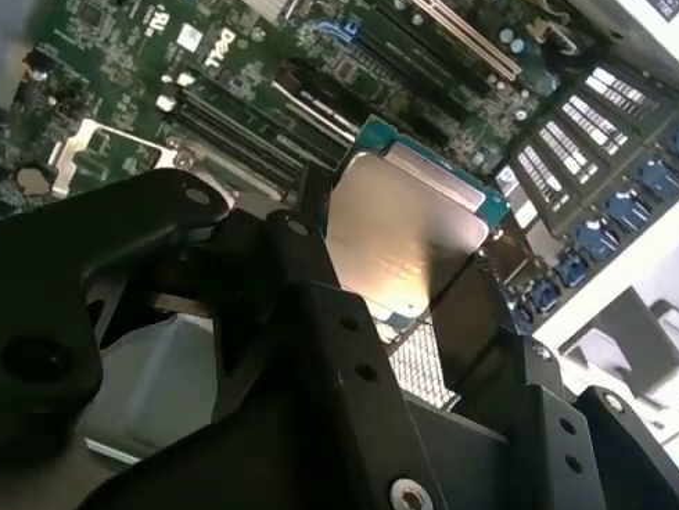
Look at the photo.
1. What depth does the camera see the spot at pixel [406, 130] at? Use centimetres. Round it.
36 cm
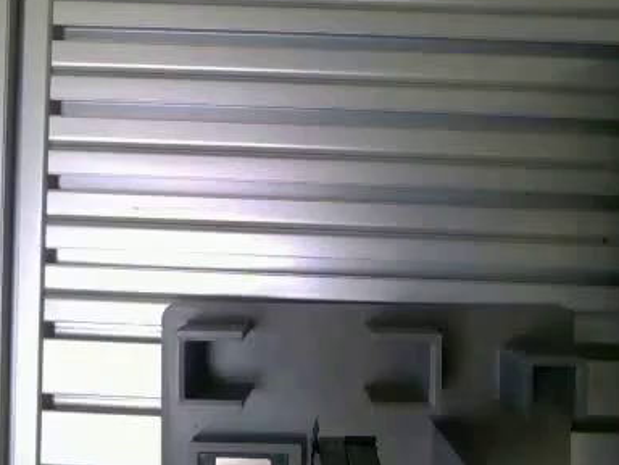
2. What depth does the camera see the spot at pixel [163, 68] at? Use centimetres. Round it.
34 cm
